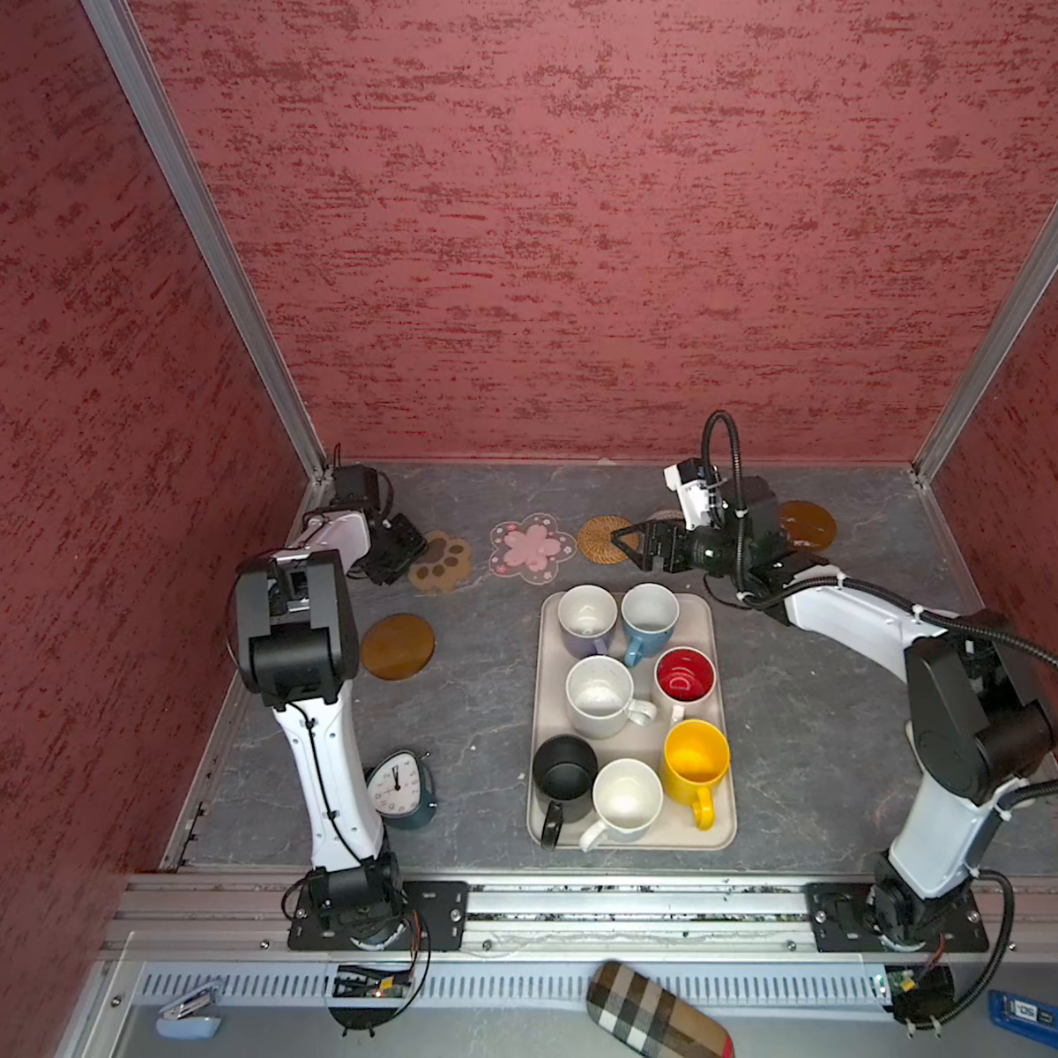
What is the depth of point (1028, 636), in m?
0.982
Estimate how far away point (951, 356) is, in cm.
108.2
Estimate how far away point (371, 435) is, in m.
1.225
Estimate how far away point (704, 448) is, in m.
0.795
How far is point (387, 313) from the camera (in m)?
1.022
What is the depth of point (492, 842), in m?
0.819
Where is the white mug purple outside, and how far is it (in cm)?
(587, 614), 98.9 cm
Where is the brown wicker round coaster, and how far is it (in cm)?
(595, 541), 111.4 cm
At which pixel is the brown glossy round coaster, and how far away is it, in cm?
(806, 524), 113.6 cm
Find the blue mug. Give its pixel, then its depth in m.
(651, 612), 0.957 m
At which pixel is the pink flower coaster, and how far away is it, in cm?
(532, 548), 111.3 cm
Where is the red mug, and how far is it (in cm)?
(685, 674), 93.4 cm
